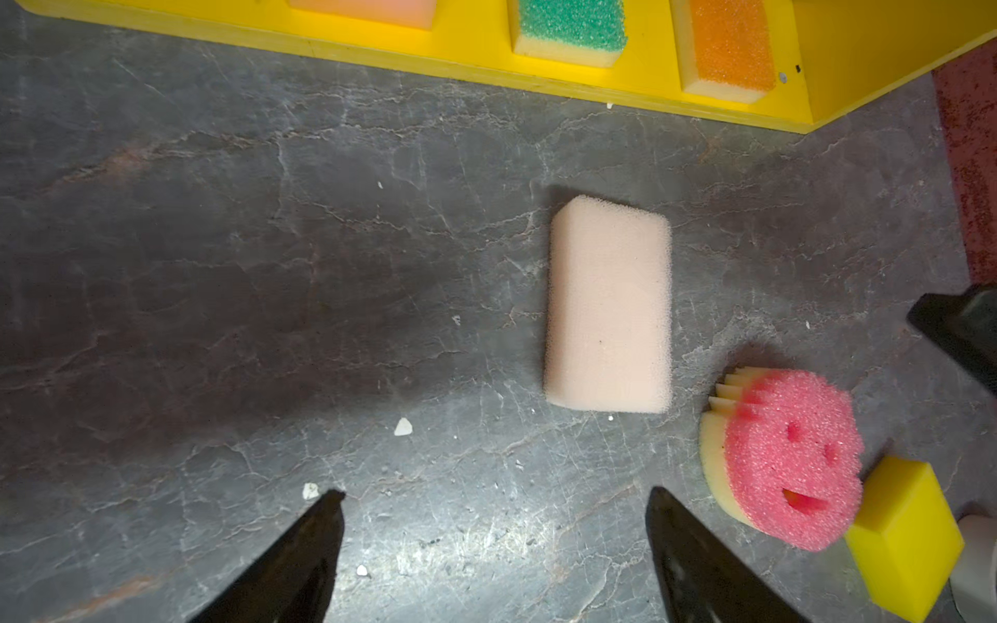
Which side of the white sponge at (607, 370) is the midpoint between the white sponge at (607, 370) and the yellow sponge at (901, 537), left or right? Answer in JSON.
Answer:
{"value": "right"}
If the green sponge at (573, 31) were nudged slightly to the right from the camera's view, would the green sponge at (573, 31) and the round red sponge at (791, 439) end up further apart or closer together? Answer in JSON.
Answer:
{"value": "closer together"}
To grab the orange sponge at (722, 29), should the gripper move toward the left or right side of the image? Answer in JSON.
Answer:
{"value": "right"}
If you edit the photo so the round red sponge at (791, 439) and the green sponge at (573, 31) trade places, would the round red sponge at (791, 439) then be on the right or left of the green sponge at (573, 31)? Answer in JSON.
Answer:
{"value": "left"}
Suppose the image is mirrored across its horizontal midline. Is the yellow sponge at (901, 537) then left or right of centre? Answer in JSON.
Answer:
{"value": "right"}
